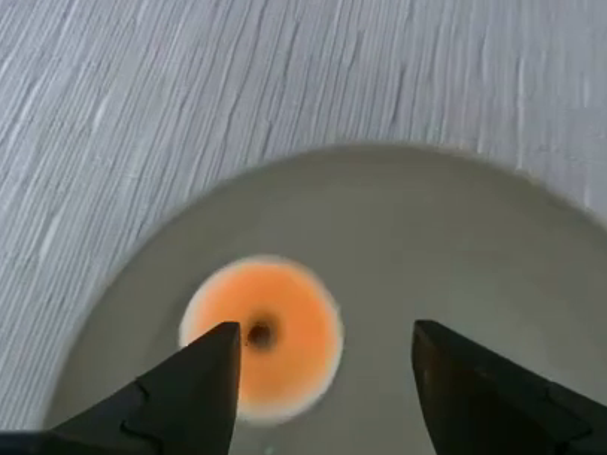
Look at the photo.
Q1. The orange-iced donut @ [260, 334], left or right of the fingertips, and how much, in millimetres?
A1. 18 millimetres to the left

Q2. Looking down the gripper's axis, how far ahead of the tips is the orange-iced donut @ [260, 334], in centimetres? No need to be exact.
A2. 3 centimetres

